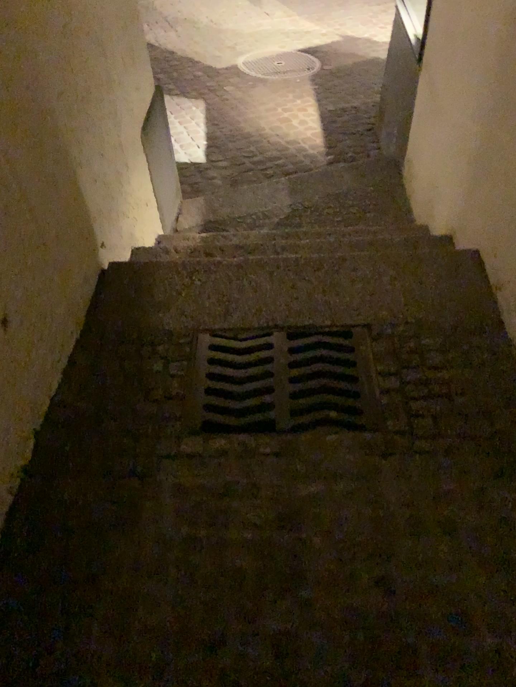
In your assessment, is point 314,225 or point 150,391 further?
point 314,225

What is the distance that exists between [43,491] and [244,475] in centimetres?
49

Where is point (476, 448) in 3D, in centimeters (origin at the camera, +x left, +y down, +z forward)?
(-54, 28, 140)

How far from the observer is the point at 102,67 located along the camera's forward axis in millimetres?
1932

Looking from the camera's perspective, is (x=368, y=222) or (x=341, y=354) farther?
(x=368, y=222)

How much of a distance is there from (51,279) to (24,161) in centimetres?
31

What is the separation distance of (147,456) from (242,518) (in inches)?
11.8

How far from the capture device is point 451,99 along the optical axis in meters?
2.27

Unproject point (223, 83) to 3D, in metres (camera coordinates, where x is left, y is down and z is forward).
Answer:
(0.28, -2.10, 4.70)

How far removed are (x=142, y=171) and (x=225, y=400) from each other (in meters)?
1.29

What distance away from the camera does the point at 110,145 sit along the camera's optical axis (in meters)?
2.01

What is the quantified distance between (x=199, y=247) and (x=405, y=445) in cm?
128

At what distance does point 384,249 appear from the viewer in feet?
6.59

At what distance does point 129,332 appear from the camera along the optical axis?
1751mm

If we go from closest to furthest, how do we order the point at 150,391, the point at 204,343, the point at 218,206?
the point at 150,391
the point at 204,343
the point at 218,206

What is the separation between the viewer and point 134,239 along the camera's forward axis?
2348mm

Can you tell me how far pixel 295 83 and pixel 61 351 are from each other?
3927 millimetres

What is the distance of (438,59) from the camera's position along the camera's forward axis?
2.50 metres

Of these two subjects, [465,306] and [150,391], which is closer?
[150,391]

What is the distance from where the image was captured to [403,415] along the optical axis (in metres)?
1.50

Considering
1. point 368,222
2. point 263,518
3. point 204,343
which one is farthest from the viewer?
point 368,222

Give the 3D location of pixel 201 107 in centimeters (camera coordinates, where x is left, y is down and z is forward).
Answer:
(42, -175, 433)

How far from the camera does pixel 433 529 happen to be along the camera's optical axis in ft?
4.19
